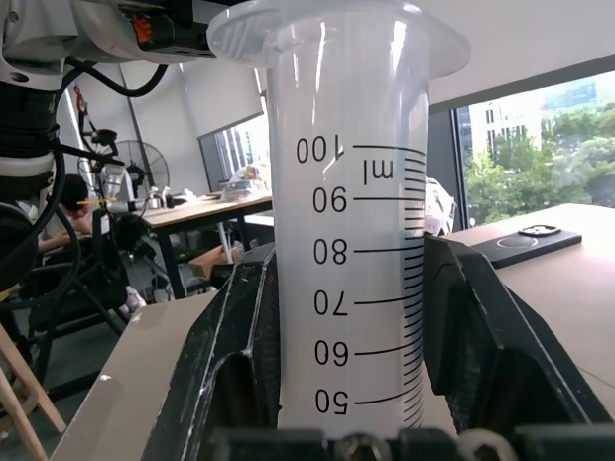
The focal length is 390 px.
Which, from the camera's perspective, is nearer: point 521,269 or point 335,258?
point 335,258

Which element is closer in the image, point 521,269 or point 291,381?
point 291,381

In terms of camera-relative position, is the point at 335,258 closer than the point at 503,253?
Yes

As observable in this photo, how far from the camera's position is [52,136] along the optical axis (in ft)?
0.893

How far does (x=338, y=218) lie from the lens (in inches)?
2.94

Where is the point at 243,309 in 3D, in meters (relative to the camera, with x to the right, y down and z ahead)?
(-0.011, 0.014, 0.068)

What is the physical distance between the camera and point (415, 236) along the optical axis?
8.0cm

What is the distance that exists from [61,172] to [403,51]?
0.302 metres

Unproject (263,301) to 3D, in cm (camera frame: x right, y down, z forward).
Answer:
(-0.8, 1.3, 7.2)

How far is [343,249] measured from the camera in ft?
0.247

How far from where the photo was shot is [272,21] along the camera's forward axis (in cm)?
7.7

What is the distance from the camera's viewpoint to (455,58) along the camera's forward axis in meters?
0.094

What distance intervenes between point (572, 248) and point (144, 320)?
58.1cm

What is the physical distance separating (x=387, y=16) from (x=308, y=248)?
47mm

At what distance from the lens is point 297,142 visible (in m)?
0.077

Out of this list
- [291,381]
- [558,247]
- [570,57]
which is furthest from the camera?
[570,57]

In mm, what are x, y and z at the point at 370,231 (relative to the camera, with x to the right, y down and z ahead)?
(12, 0, 75)

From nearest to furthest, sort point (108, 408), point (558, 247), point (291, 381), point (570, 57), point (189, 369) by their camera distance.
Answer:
point (189, 369) → point (291, 381) → point (108, 408) → point (558, 247) → point (570, 57)

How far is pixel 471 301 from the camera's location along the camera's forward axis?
67mm

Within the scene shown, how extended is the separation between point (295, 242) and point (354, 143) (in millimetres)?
23

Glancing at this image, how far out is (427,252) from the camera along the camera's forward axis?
0.084 metres

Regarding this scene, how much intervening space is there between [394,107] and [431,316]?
4.2 centimetres
